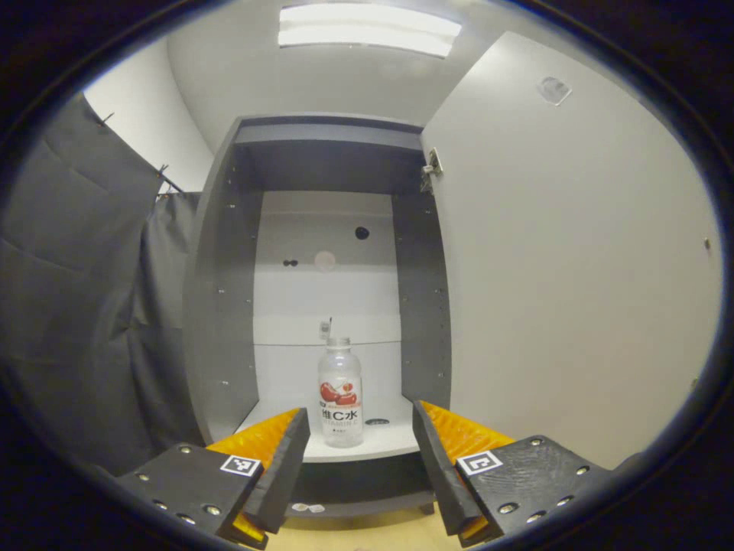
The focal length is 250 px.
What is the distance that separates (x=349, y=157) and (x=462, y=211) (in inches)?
11.52

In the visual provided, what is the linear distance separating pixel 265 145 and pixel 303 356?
20.87 inches

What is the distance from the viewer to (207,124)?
164.2cm

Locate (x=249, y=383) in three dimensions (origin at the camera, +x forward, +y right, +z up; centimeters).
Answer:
(43.6, -25.0, -26.7)

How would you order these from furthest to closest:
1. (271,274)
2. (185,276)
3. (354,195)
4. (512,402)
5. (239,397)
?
(354,195), (271,274), (239,397), (185,276), (512,402)

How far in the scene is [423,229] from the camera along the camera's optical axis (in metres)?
0.46

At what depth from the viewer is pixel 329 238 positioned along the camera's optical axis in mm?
624

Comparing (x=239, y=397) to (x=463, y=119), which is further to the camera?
(x=239, y=397)

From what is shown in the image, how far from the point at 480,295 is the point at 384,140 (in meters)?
0.37

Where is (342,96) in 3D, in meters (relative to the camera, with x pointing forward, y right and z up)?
(1.674, -0.192, 1.876)

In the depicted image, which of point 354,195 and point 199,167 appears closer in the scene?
point 354,195

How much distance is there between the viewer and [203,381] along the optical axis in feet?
0.79

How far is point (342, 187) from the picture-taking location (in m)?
0.63

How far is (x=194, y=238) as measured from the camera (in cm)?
26.4

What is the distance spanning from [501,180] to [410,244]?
0.31m

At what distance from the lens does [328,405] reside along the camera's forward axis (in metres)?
0.30

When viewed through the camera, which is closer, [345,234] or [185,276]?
[185,276]

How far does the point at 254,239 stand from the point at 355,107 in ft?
7.09

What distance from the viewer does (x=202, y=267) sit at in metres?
0.28

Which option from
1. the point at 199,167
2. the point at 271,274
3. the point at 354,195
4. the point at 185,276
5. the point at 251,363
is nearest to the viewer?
the point at 185,276

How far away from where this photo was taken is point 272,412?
1.386 feet

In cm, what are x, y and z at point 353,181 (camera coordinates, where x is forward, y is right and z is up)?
(59.2, -3.2, 27.6)

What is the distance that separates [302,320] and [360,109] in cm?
235.7
